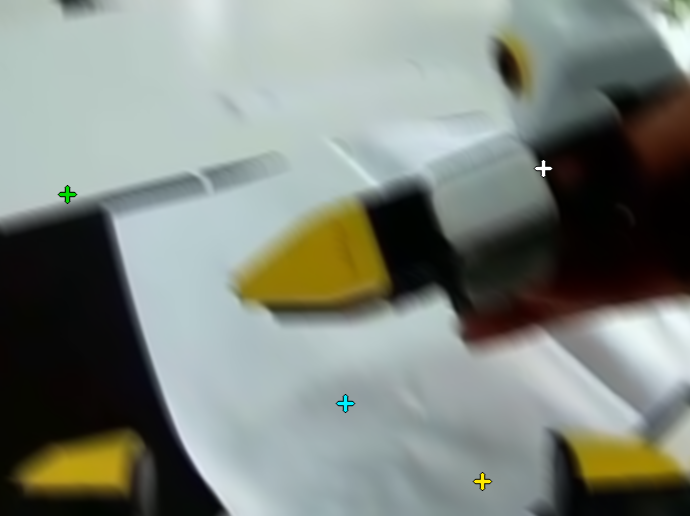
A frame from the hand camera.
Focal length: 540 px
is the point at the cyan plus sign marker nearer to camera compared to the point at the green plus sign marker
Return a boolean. True
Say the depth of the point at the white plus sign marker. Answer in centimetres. 15.5
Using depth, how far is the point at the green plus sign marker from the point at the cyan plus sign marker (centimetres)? 26.3
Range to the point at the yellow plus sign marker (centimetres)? 20.8
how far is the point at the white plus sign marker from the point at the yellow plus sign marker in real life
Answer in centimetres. 13.3
